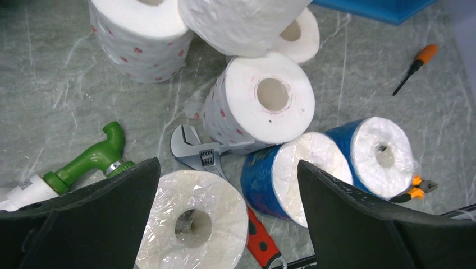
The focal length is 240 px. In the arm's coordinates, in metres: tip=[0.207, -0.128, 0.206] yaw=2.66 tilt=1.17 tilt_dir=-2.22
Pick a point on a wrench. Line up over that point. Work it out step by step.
Wrench: pixel (197, 154)
Where the gripper would land: (195, 176)
Gap right in the picture ≈ 0.019 m
Gap up in the picture ≈ 0.037 m
Picture right, in the arm's axes = (cos(yaw), sin(yaw)) = (cos(2.66), sin(2.66)) = (-0.886, 0.463)
Picture up, in the arm's axes = (-sin(yaw), cos(yaw)) = (-0.463, -0.886)
Move = gap right · picture right + gap up · picture up = 0.019 · (-0.886, 0.463) + 0.037 · (-0.463, -0.886) = (-0.034, -0.024) m
Target = tip + move = (0.207, -0.128) + (-0.034, -0.024) = (0.173, -0.152) m
Length of the move = √((-0.034)² + (-0.024)²) = 0.042 m
Lined up to begin with (within 0.02 m)? 0.042 ≥ 0.02, so no
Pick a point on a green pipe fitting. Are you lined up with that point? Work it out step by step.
Green pipe fitting: pixel (103, 154)
Where the gripper would land: (195, 176)
Gap right in the picture ≈ -0.093 m
Gap up in the picture ≈ 0.026 m
Picture right, in the arm's axes = (cos(yaw), sin(yaw)) = (cos(2.66), sin(2.66)) = (-0.886, 0.463)
Picture up, in the arm's axes = (-sin(yaw), cos(yaw)) = (-0.463, -0.886)
Move = gap right · picture right + gap up · picture up = -0.093 · (-0.886, 0.463) + 0.026 · (-0.463, -0.886) = (0.070, -0.066) m
Target = tip + move = (0.207, -0.128) + (0.070, -0.066) = (0.277, -0.194) m
Length of the move = √(0.070² + (-0.066)²) = 0.096 m
Lined up (within 0.02 m)? 0.096 ≥ 0.02, so no
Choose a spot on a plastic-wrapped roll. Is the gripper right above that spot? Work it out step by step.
Plastic-wrapped roll: pixel (371, 139)
Where the gripper would land: (195, 176)
Gap right in the picture ≈ 0.230 m
Gap up in the picture ≈ 0.057 m
Picture right, in the arm's axes = (cos(yaw), sin(yaw)) = (cos(2.66), sin(2.66)) = (-0.886, 0.463)
Picture up, in the arm's axes = (-sin(yaw), cos(yaw)) = (-0.463, -0.886)
Move = gap right · picture right + gap up · picture up = 0.230 · (-0.886, 0.463) + 0.057 · (-0.463, -0.886) = (-0.230, 0.056) m
Target = tip + move = (0.207, -0.128) + (-0.230, 0.056) = (-0.023, -0.072) m
Length of the move = √((-0.230)² + 0.056²) = 0.237 m
Lined up (within 0.02 m)? 0.237 ≥ 0.02, so no
